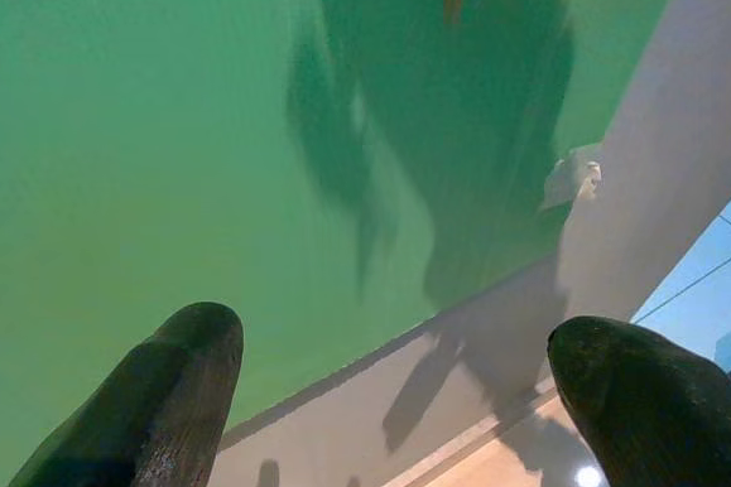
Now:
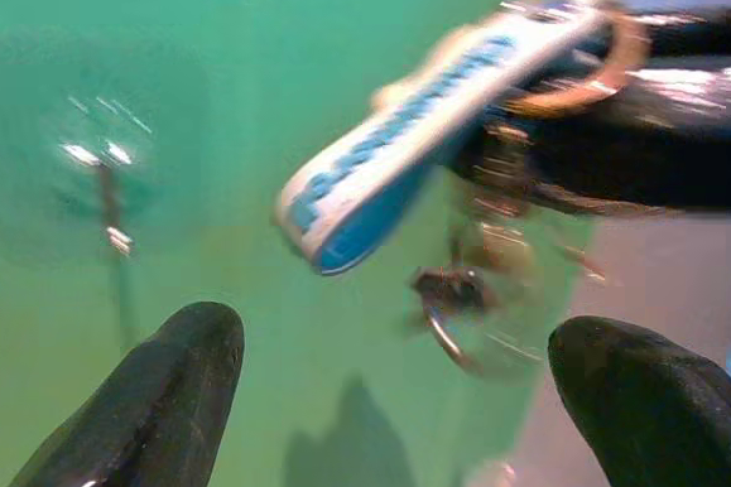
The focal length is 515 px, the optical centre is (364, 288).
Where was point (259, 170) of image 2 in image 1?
out of view
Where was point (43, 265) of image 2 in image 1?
out of view
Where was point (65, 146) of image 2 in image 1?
out of view
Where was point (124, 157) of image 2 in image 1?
out of view
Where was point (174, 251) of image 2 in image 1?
out of view
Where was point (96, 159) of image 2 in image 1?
out of view
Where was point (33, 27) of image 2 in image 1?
out of view
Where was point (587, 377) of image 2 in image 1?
on the gripper
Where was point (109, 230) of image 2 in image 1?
out of view
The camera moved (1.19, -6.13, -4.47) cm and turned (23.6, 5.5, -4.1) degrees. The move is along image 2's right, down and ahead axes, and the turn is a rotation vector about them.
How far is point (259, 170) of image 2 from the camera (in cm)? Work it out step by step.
Same point in image 1: out of view, so can't triangulate
Estimated depth ≈ 16.3 cm
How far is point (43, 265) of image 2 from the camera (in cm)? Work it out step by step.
Same point in image 1: out of view, so can't triangulate
Estimated depth ≈ 14.0 cm
